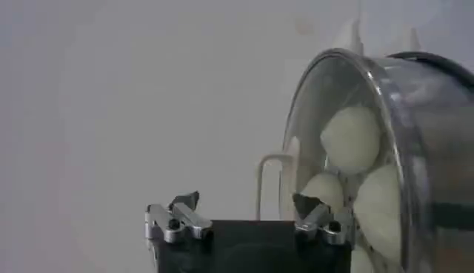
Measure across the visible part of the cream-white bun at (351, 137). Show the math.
Physical size: about 7.4 cm
Edge pixels: (340, 111), (366, 170)
Size in the image = sqrt((366 - 340)^2 + (170 - 111)^2) = 64 px
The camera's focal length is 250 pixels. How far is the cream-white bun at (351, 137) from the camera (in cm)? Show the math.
Distance from the camera = focal length * physical size / size in the image = 250 * 7.4 / 64 = 28.9 cm
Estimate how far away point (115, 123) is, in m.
0.575
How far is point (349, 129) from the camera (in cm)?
26.8
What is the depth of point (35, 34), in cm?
56.3
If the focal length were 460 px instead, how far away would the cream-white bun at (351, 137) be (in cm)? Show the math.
Distance from the camera = focal length * physical size / size in the image = 460 * 7.4 / 64 = 53.2 cm
